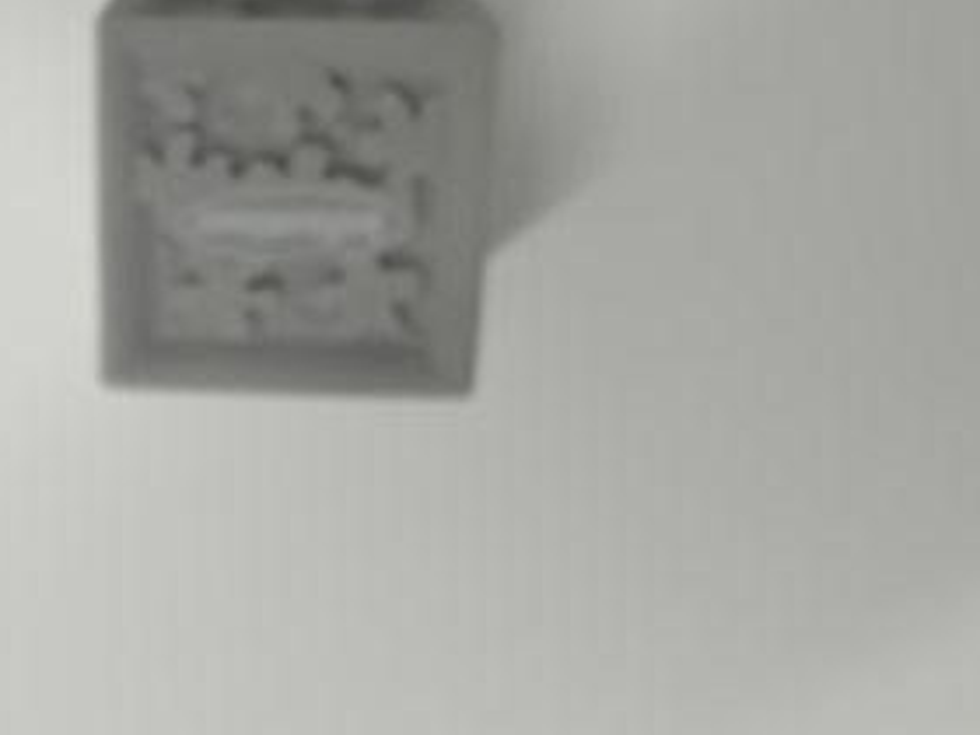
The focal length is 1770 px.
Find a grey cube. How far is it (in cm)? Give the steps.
Pixel: (292, 124)
Edge pixels: (102, 178), (483, 189)
Size in pixels = sqrt((483 - 102)^2 + (189 - 178)^2) = 381 px
True size: about 5.3 cm
Depth = focal length * true size / size in pixels = 1770 * 5.3 / 381 = 24.6 cm
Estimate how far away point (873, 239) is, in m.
0.301
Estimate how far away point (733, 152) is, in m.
0.297
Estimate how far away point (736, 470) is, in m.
0.315
